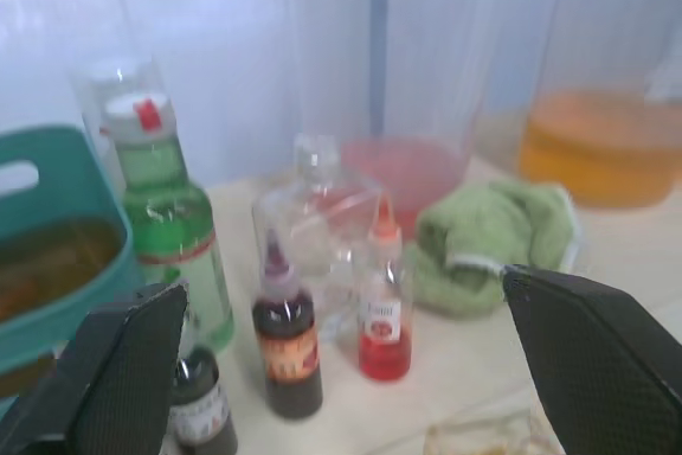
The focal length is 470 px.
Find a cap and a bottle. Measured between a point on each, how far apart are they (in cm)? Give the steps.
Cap: pixel (135, 117), depth ≈ 26.3 cm
Bottle: pixel (283, 309), depth ≈ 26.7 cm
Offset in the image plane ≈ 13.6 cm
Depth offset = 26.7 - 26.3 = 0.4 cm
Straight-line distance = √(offset in the image plane² + depth offset²) = √(13.6² + 0.4²) = 13.6 cm
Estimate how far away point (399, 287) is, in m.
0.293
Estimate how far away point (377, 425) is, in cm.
31.0
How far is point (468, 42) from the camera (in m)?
0.363
